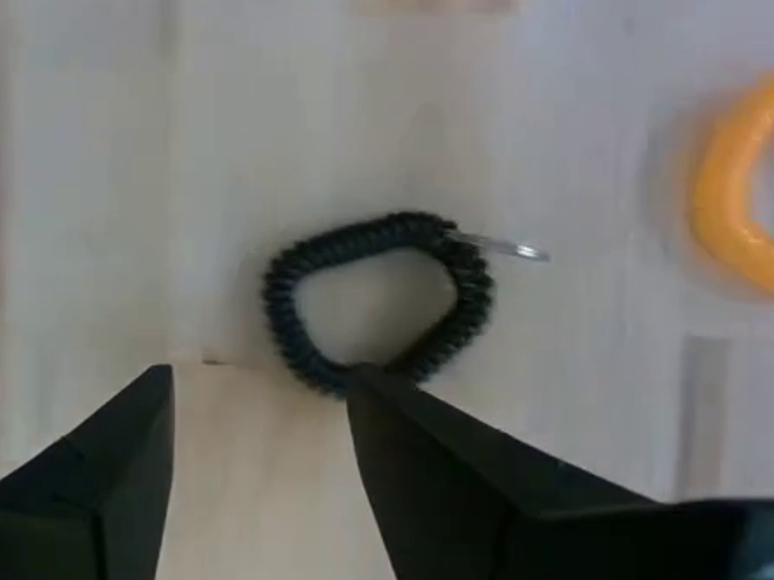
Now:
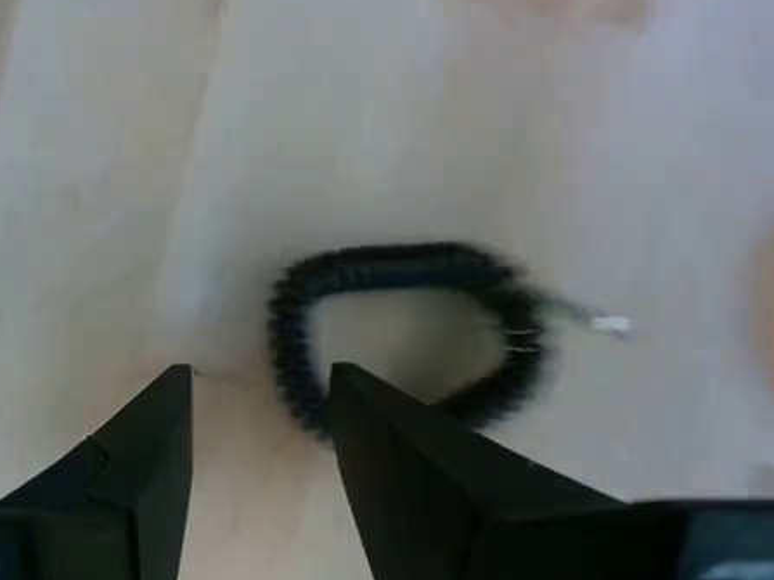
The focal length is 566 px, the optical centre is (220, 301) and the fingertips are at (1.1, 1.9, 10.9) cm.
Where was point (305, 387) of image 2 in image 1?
[303, 353]
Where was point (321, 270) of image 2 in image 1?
[296, 260]
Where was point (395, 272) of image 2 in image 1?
[359, 246]
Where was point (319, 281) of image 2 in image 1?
[297, 267]
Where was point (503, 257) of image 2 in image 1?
[442, 215]
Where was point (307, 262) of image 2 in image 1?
[285, 253]
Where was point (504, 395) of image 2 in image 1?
[466, 325]
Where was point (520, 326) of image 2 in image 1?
[464, 267]
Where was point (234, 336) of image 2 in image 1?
[236, 325]
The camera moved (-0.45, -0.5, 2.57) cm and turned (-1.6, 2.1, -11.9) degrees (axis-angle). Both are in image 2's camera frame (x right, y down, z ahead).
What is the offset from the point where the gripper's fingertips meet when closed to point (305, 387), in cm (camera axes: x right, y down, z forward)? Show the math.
In image 1: (303, 353)
Lens distortion: small
Corrected for the turn = (303, 353) rotated by (1.6, -2.1, 11.9) degrees = (271, 351)
Parallax in y = 351 - 387 = -36 px
Pixels from centre = 351 - 301 = 50 px
Depth = (focal length * move down - pixels from centre * move ahead) / parallax = (566 * (-0.5) - 50 * 2.57) / (-36) = (-283 - 128.5) / (-36) = -411.5 / (-36) = 11.4 cm
Right of the camera = (x - centre x) * depth / focal length = (305 - 220) * 11.4 / 566 = 1.7 cm
Down from the camera = (y - centre y) * depth / focal length = (387 - 301) * 11.4 / 566 = 1.7 cm
From the fingertips = (right, down, depth) - fingertips = (1.7, 1.7, 11.4) - (1.1, 1.9, 10.9) = (0.6, -0.2, 0.5) cm
Between the fingers? yes
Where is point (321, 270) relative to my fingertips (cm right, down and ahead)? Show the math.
In image 1: (296, 260)
Lens distortion: small
Corrected for the turn = (296, 260) rotated by (1.6, -2.1, 11.9) degrees = (284, 259)
Parallax in x = 284 - 321 = -37 px
Pixels from centre = 284 - 220 = 64 px
Depth = (focal length * move right - pixels from centre * move ahead) / parallax = (566 * (-0.45) - 64 * 2.57) / (-37) = (-254.7 - 164.48) / (-37) = -419.18 / (-37) = 11.3 cm
Right of the camera = (x - centre x) * depth / focal length = (321 - 220) * 11.3 / 566 = 2.0 cm
Down from the camera = (y - centre y) * depth / focal length = (270 - 301) * 11.3 / 566 = -0.6 cm
From the fingertips = (right, down, depth) - fingertips = (2.0, -0.6, 11.3) - (1.1, 1.9, 10.9) = (0.9, -2.5, 0.4) cm
Between the fingers? no
